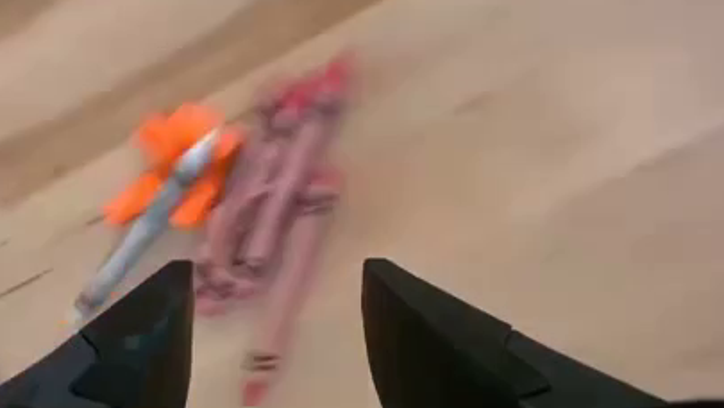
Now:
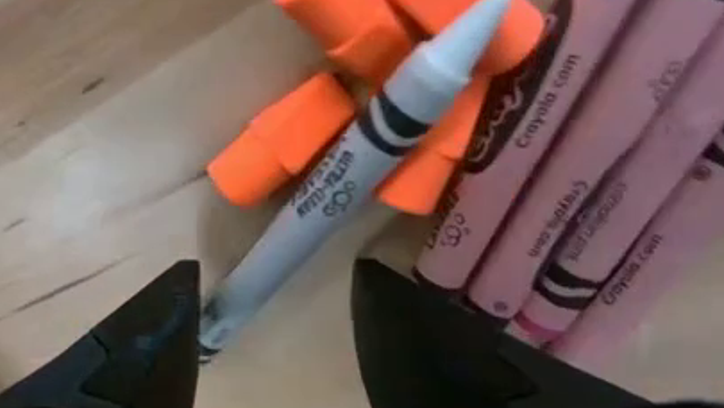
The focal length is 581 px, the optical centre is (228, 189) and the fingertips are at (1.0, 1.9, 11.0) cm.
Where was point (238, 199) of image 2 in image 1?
[115, 226]
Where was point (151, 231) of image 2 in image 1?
[72, 250]
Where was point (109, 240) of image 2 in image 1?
[51, 255]
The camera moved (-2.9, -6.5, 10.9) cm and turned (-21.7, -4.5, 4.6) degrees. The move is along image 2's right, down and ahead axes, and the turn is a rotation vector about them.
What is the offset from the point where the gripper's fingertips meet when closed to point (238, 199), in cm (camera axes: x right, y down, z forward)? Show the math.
Same point in image 1: (115, 226)
Lens distortion: small
With the camera's turn undone = (115, 226) rotated by (21.7, 4.5, -4.6) degrees = (152, 8)
Parallax in y = 8 - 199 = -191 px
Pixels from centre = 8 - 189 = -181 px
Depth = (focal length * move down - pixels from centre * move ahead) / parallax = (581 * (-6.5) - (-181) * 10.9) / (-191) = (-3776.5 - (-1972.9)) / (-191) = -1803.6 / (-191) = 9.4 cm
Right of the camera = (x - centre x) * depth / focal length = (238 - 228) * 9.4 / 581 = 0.2 cm
Down from the camera = (y - centre y) * depth / focal length = (199 - 189) * 9.4 / 581 = 0.2 cm
Offset = (right, down, depth) - fingertips = (0.2, 0.2, 9.4) - (1.0, 1.9, 11.0) = (-0.8, -1.7, -1.6) cm
If I closed now, would that point be between the fingertips? no
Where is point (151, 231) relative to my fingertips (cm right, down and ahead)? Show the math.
Same point in image 1: (72, 250)
Lens distortion: small
With the camera's turn undone = (72, 250) rotated by (21.7, 4.5, -4.6) degrees = (113, 38)
Parallax in y = 38 - 231 = -193 px
Pixels from centre = 38 - 189 = -151 px
Depth = (focal length * move down - pixels from centre * move ahead) / parallax = (581 * (-6.5) - (-151) * 10.9) / (-193) = (-3776.5 - (-1645.9)) / (-193) = -2130.6 / (-193) = 11.0 cm
Right of the camera = (x - centre x) * depth / focal length = (151 - 228) * 11.0 / 581 = -1.5 cm
Down from the camera = (y - centre y) * depth / focal length = (231 - 189) * 11.0 / 581 = 0.8 cm
Offset = (right, down, depth) - fingertips = (-1.5, 0.8, 11.0) - (1.0, 1.9, 11.0) = (-2.5, -1.1, 0.0) cm
If I closed now, would that point be between the fingertips? maybe
